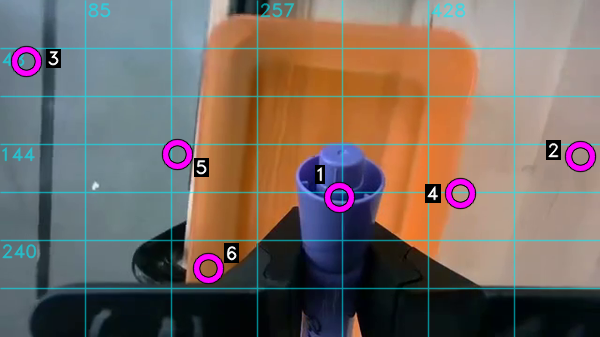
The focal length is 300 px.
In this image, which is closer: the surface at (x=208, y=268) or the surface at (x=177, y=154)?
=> the surface at (x=208, y=268)
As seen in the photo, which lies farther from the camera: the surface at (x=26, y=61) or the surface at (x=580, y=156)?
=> the surface at (x=26, y=61)
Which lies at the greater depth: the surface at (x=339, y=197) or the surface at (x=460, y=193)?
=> the surface at (x=460, y=193)
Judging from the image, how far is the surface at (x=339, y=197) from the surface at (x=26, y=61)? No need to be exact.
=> 1.83 metres
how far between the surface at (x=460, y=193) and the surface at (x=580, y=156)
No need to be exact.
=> 0.07 metres
